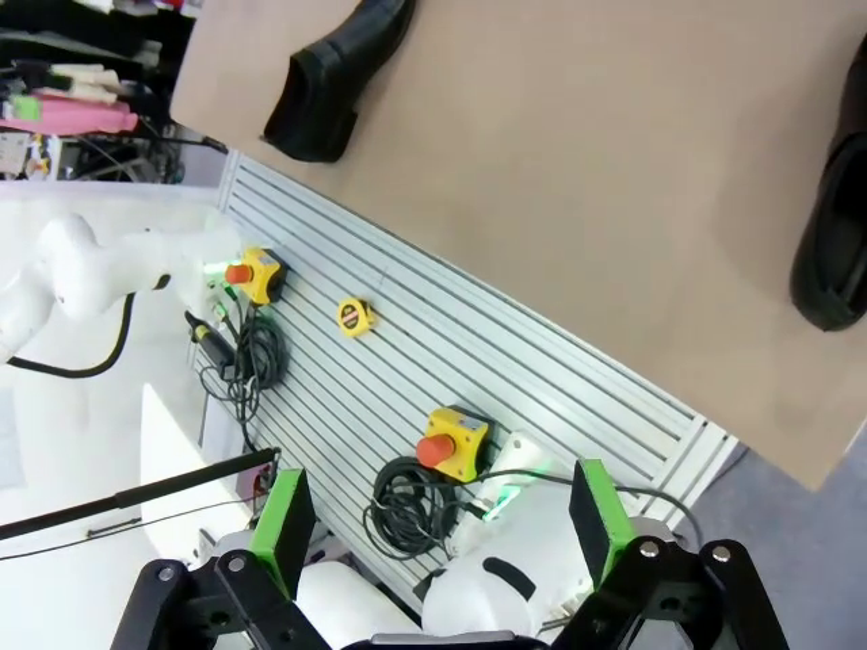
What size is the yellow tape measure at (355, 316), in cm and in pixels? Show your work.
Actual size ~ 6.1 cm
Edges: (346, 298), (363, 332)
Size in pixels = sqrt((363 - 346)**2 + (332 - 298)**2) = 38 px
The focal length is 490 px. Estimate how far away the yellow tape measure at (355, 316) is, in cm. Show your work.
Distance from the camera = focal length * actual size / size in pixels = 490 * 6.1 / 38 = 78.7 cm
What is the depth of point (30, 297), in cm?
60.7
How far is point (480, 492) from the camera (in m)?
0.66
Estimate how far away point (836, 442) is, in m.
0.30
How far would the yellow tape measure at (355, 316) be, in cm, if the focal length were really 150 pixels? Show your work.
Distance from the camera = focal length * actual size / size in pixels = 150 * 6.1 / 38 = 24.1 cm
